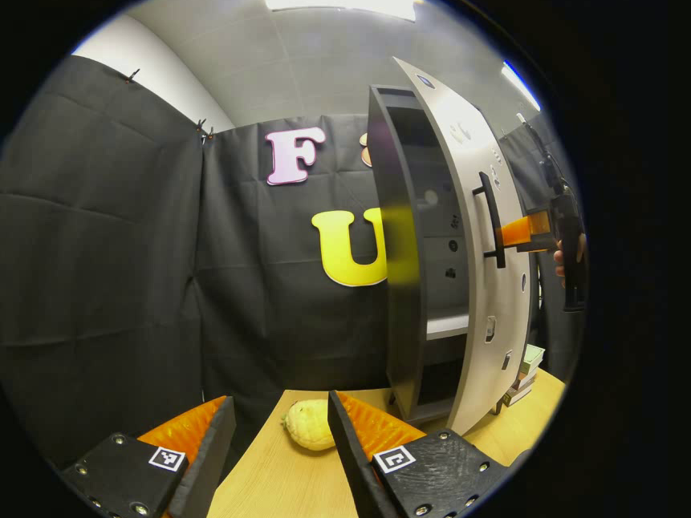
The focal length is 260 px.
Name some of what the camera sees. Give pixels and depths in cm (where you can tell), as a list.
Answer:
- tabletop (282, 495)
- tall dark cabinet (399, 246): 64.1 cm

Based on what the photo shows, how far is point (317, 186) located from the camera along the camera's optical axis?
3.422 feet

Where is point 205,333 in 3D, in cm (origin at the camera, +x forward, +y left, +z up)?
(92.3, 58.6, -36.7)

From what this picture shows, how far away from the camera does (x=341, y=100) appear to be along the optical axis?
2519 mm

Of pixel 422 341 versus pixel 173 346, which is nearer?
pixel 422 341

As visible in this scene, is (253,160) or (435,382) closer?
(435,382)

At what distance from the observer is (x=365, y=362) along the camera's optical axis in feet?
2.92

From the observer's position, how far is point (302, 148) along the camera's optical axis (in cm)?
108.4

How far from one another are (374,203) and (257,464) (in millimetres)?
1072

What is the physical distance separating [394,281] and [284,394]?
64.4 centimetres

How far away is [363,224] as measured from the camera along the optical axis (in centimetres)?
99.7

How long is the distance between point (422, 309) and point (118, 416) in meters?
0.99

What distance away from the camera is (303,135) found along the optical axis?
1.10 m

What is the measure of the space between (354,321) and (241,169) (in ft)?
3.04

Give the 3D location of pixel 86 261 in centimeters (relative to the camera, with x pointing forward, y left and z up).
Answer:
(47.0, 76.6, 0.7)

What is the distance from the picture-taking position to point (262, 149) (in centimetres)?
109.7

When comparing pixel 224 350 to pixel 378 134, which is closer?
pixel 378 134

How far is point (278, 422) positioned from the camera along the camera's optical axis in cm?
61.8
